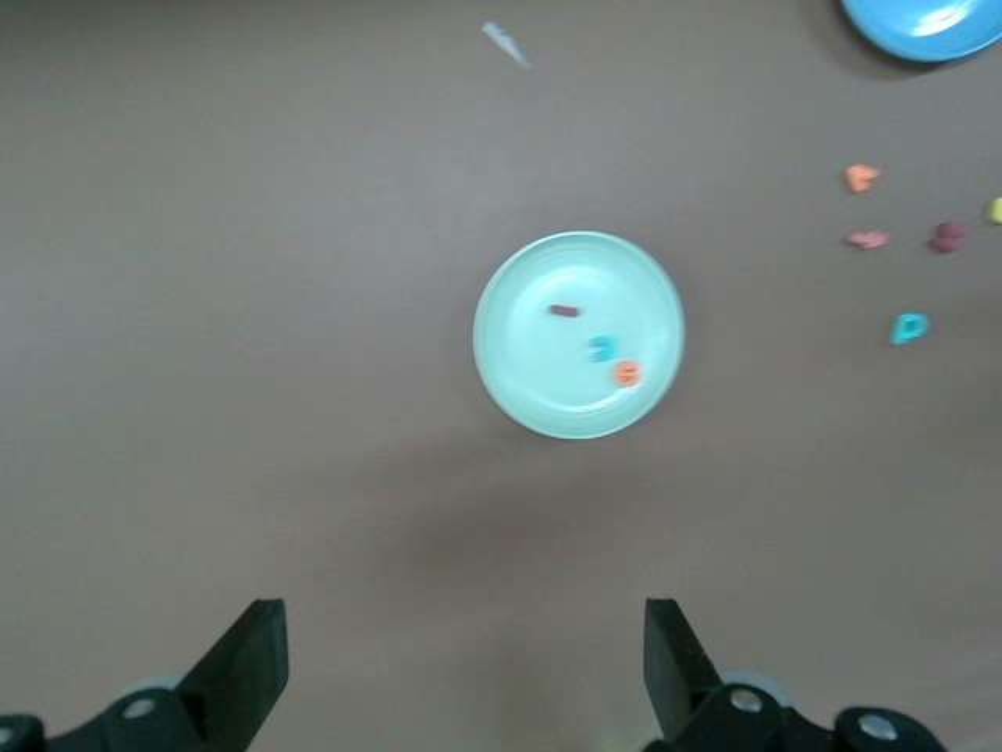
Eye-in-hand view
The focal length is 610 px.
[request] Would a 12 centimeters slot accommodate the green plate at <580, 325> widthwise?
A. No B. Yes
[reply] A.
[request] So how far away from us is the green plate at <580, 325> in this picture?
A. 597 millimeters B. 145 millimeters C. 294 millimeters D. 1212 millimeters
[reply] A.
